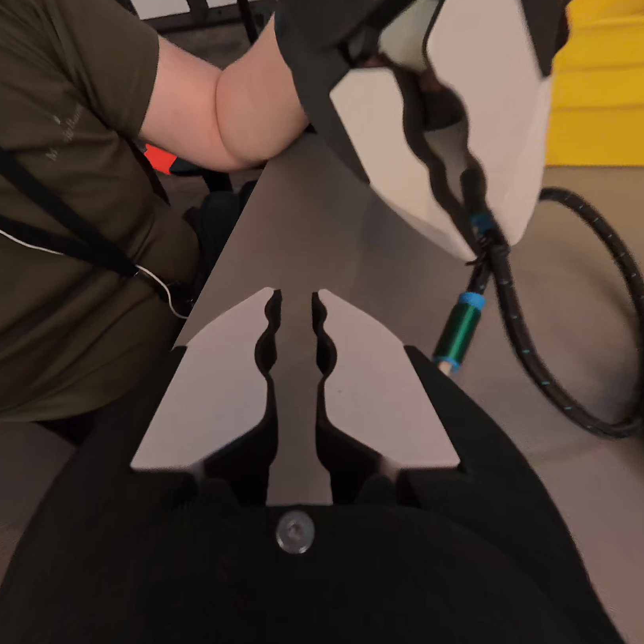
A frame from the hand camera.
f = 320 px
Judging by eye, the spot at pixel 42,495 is 33.3 cm from the camera.
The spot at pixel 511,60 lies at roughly 10.1 cm from the camera.
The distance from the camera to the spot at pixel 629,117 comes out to 21.9 cm.
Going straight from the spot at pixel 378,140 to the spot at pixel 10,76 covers 31.3 cm.
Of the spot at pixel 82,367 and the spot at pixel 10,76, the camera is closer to the spot at pixel 10,76.
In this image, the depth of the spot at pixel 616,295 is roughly 21.3 cm.
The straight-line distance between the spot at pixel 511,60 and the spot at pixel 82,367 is 40.5 cm.
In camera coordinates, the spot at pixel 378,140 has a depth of 13.0 cm.
